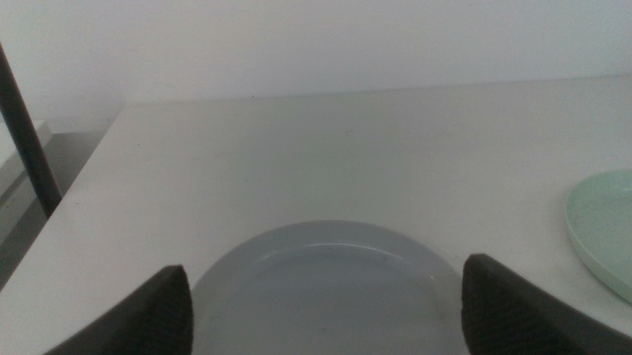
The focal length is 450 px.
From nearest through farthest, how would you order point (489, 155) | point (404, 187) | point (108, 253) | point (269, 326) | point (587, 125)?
point (269, 326) < point (108, 253) < point (404, 187) < point (489, 155) < point (587, 125)

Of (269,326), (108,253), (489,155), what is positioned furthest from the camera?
(489,155)

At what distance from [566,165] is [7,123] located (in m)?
0.518

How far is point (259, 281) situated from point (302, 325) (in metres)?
0.052

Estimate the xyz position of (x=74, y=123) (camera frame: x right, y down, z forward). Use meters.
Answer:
(-0.341, -0.078, 0.622)

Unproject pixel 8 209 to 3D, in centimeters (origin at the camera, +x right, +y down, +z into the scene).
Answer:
(-35.7, 3.4, 51.2)

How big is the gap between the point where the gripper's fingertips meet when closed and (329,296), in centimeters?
19.5

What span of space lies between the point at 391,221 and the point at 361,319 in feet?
0.356

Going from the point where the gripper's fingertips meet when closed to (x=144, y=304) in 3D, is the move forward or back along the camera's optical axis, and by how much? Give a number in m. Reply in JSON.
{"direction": "back", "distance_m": 0.027}

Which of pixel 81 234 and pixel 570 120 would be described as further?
pixel 570 120

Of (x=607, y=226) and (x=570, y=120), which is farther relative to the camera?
(x=570, y=120)

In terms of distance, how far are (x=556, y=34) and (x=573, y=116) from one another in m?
0.130

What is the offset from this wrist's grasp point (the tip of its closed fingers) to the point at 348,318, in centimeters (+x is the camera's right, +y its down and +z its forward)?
(1.4, 6.1, 17.2)

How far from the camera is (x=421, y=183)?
0.426 meters

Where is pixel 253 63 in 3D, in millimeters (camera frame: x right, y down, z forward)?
(-89, -154, 590)

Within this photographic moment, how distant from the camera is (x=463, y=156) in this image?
1.535 ft

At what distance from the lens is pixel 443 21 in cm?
57.7

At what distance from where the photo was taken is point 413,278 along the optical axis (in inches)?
12.60

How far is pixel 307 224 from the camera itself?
1.157 ft

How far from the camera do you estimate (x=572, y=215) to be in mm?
369

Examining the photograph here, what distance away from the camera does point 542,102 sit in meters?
0.578

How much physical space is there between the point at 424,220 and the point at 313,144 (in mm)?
175

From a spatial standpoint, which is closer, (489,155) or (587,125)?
(489,155)

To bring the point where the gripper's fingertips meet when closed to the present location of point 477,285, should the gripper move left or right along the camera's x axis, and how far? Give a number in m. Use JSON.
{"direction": "right", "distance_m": 0.034}

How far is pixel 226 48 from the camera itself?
578 mm

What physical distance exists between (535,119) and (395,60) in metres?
0.191

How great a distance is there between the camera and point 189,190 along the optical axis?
43.1 centimetres
